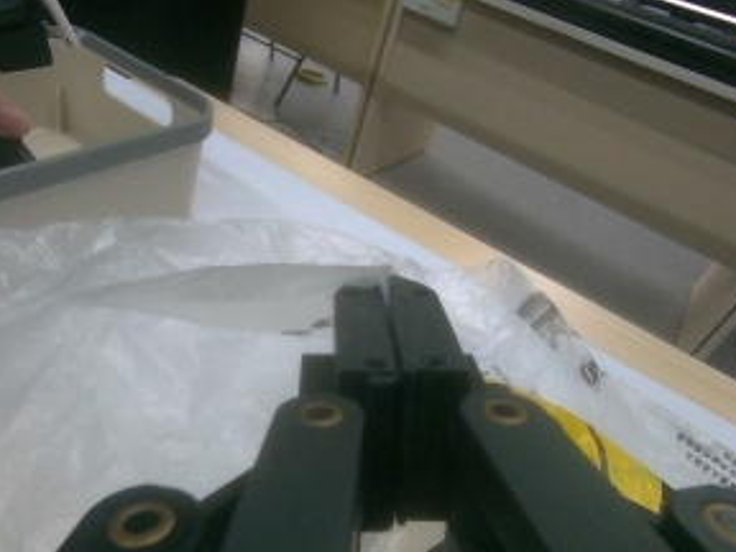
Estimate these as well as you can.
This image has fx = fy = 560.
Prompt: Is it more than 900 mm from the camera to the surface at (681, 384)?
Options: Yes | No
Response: No

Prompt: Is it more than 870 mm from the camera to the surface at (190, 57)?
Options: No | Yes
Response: Yes

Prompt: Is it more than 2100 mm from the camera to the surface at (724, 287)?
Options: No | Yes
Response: No

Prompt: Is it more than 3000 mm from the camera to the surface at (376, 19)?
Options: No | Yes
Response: No

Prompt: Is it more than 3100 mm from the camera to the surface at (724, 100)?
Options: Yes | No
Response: No

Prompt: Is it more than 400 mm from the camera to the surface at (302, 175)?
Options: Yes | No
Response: Yes

